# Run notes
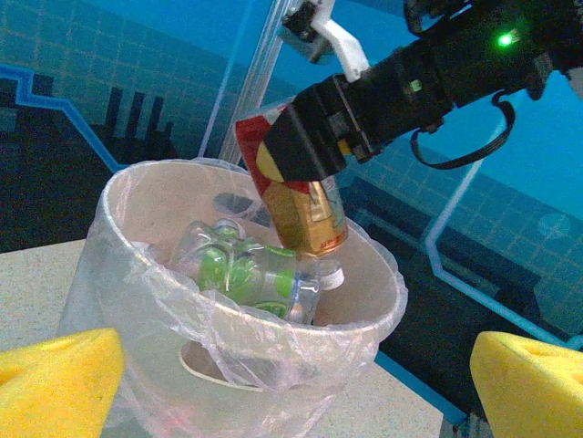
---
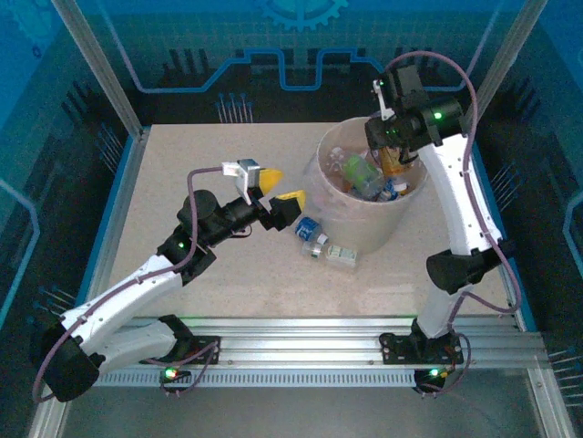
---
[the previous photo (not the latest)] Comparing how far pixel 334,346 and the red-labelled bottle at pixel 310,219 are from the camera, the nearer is pixel 334,346.
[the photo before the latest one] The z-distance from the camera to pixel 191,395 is 214 millimetres.
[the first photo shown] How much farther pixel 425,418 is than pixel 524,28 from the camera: 417 millimetres.
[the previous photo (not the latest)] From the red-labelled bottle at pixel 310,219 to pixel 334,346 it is 123 millimetres.
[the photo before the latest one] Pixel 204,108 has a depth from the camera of 756 millimetres.
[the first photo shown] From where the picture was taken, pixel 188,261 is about 240 millimetres away.
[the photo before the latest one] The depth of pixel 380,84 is 237 millimetres.
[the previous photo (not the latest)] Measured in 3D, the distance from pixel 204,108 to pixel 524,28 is 657 millimetres.
